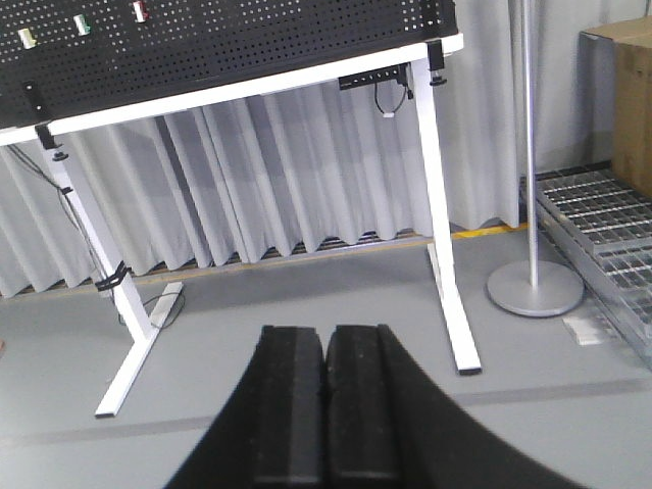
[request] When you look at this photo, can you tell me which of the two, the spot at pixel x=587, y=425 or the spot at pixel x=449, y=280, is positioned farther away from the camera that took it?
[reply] the spot at pixel x=449, y=280
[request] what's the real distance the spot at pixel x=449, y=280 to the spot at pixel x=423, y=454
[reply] 1.55 meters
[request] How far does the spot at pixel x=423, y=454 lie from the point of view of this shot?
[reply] 0.07 meters
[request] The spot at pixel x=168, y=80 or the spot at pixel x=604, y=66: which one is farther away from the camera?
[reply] the spot at pixel x=604, y=66
